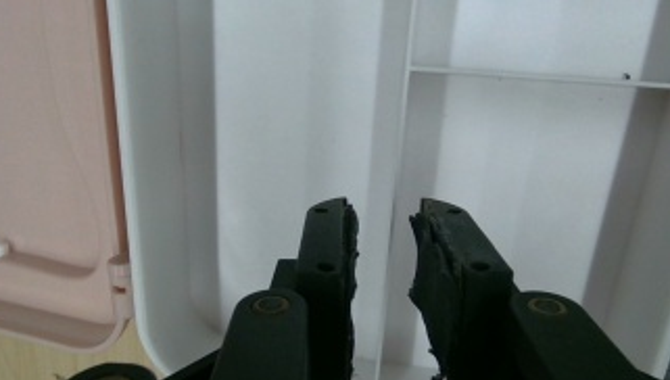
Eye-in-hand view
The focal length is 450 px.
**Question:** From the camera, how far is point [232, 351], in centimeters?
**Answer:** 6.1 cm

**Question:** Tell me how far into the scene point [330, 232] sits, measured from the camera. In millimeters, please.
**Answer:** 91 mm

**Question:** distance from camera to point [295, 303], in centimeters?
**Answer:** 7.2 cm

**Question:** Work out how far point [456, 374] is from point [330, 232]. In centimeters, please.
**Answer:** 3.6 cm

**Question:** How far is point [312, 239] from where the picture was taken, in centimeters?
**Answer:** 8.9 cm

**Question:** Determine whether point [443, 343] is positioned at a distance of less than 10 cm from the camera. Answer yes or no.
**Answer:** yes

